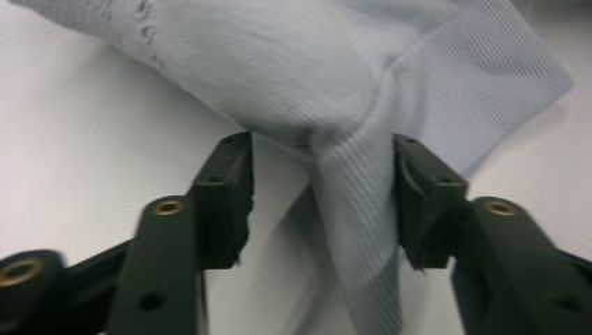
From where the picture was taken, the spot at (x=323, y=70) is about 8.7 centimetres away.
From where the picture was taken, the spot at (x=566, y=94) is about 15.0 centimetres away.
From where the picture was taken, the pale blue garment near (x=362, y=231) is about 8.5 centimetres away.
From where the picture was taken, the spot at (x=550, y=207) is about 12.3 centimetres away.
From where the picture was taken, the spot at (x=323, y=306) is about 10.9 centimetres away.
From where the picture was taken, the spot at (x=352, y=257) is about 8.6 centimetres away.
